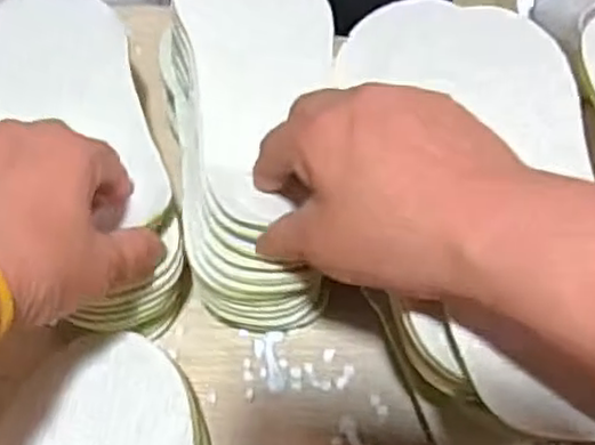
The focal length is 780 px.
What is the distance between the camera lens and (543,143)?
13.00 inches

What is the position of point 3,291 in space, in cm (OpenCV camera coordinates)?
(-8.6, 2.0, 22.3)

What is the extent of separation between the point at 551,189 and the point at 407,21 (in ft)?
0.71

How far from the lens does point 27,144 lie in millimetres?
265

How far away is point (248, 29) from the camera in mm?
420

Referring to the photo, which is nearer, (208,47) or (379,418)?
(379,418)

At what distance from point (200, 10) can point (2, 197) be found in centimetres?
22.2

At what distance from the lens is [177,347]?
0.38m

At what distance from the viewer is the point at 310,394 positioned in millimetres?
355

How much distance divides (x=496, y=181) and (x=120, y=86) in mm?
231

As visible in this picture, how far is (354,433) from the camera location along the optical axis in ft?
1.12

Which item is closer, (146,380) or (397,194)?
(397,194)

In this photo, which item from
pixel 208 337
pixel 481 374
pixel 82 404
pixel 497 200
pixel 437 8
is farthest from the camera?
pixel 437 8

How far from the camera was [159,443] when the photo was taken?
1.004ft

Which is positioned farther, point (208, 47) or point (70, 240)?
point (208, 47)

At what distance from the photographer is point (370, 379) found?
36.0 cm

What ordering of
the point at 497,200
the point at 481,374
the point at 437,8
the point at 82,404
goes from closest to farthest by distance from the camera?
the point at 497,200 → the point at 481,374 → the point at 82,404 → the point at 437,8

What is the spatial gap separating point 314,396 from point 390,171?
0.14 meters

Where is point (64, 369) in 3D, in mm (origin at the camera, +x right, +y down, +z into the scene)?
(-103, 65, 339)

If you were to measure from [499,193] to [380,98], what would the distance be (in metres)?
0.06

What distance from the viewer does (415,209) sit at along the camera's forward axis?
0.803 ft

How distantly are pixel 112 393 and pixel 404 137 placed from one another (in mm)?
166

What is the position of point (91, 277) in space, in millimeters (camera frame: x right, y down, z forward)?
(-70, 19, 260)
